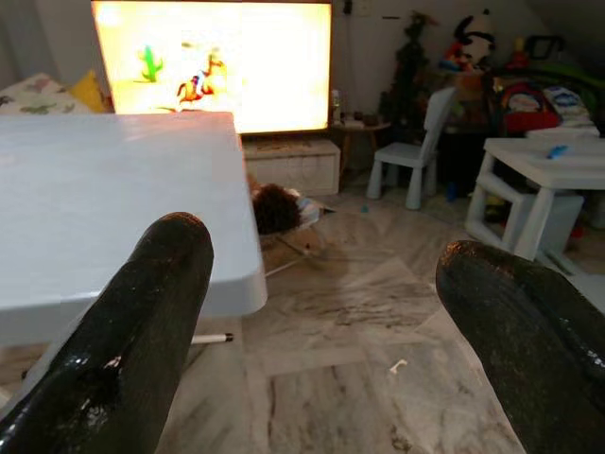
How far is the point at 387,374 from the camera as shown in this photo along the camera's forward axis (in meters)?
1.123

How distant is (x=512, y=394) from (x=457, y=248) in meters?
0.034

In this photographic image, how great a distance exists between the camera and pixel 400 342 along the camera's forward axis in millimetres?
1231

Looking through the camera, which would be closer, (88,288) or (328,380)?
(88,288)

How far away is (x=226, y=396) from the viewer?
105.4 cm

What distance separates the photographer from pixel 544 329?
0.215 ft

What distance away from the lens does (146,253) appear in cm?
7.8

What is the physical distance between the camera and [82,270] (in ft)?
1.248

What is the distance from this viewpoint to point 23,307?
33.6 centimetres

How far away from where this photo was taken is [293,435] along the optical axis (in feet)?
3.131

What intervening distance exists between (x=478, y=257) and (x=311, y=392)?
1082 millimetres

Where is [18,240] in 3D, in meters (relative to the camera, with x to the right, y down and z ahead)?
(-0.323, 0.017, 0.433)

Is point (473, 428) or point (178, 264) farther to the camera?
point (473, 428)

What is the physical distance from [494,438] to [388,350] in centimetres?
35.5

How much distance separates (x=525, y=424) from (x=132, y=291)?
0.250 feet

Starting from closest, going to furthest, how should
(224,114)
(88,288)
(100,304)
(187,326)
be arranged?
(100,304), (187,326), (88,288), (224,114)

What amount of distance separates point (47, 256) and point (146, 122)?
59.5 centimetres

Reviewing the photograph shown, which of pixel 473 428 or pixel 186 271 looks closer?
pixel 186 271

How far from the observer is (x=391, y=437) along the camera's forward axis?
951 mm

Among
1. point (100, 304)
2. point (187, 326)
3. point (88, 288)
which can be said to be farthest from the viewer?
point (88, 288)

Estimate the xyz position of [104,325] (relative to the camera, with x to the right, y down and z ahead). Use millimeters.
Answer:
(-32, 16, 60)

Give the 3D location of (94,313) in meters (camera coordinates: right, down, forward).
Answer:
(-0.035, 0.014, 0.063)

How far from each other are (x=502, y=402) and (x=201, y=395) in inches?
44.03
